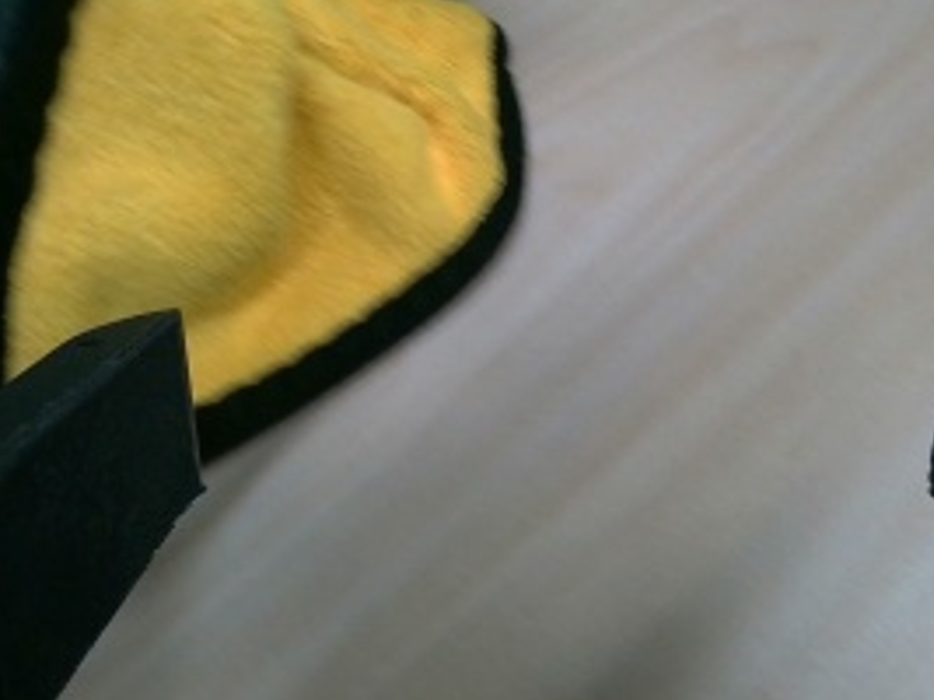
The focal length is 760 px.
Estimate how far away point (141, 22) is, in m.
0.138
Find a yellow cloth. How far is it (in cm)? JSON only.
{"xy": [271, 176], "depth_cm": 14.9}
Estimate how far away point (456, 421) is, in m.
0.158
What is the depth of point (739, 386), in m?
0.160
